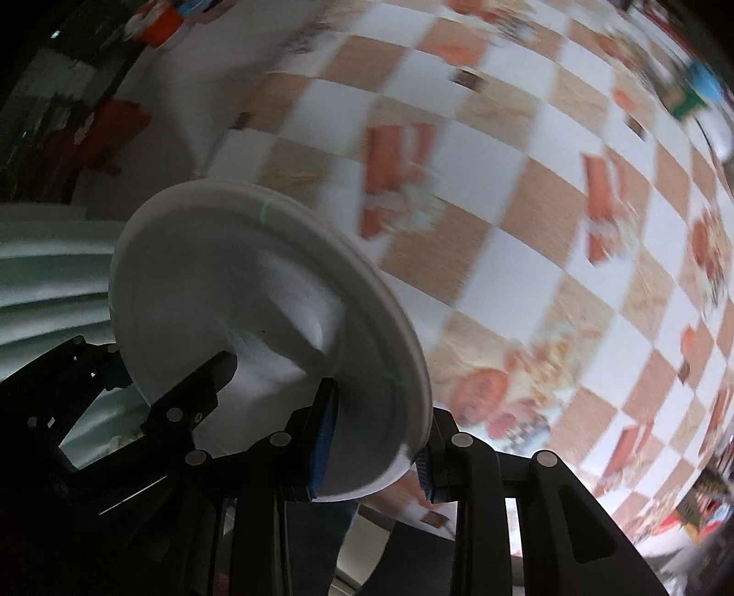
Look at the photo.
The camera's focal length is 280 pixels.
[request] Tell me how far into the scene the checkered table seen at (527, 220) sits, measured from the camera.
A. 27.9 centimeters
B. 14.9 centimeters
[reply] B. 14.9 centimeters
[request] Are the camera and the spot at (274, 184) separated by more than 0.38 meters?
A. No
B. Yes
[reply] A. No
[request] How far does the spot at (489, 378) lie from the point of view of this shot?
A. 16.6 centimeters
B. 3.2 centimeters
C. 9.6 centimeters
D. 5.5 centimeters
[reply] A. 16.6 centimeters
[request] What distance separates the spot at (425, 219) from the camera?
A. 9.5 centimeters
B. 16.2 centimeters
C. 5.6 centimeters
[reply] B. 16.2 centimeters
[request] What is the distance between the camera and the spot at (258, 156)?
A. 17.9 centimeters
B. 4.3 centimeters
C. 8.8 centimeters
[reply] A. 17.9 centimeters
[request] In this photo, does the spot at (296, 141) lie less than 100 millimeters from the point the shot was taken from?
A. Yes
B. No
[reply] B. No
